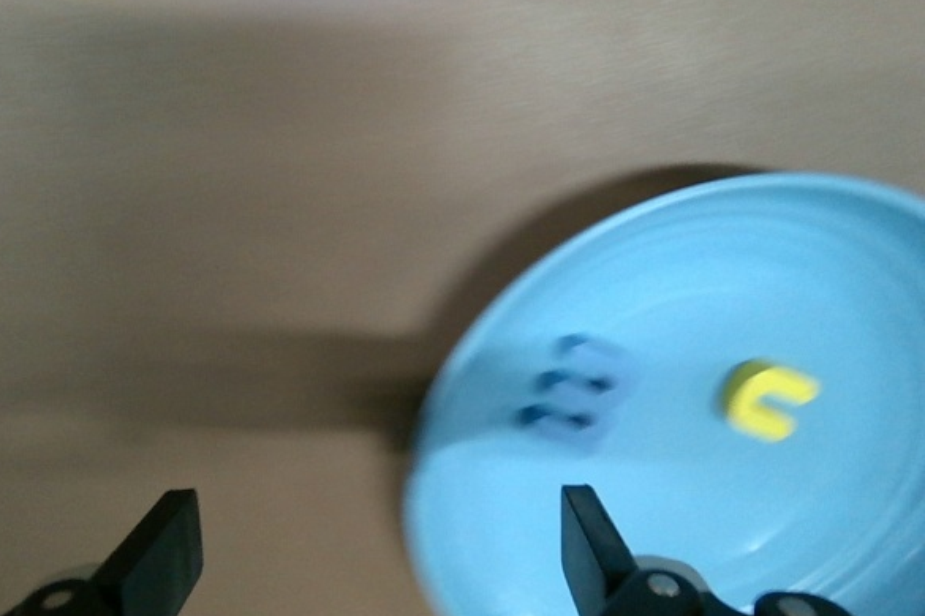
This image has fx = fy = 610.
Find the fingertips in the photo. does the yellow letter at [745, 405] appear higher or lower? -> higher
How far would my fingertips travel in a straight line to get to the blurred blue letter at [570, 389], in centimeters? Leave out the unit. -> 6.8
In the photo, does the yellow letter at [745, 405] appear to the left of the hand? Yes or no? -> no
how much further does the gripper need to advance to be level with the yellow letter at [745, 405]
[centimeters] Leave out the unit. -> 3.2
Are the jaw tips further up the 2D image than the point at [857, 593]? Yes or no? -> yes
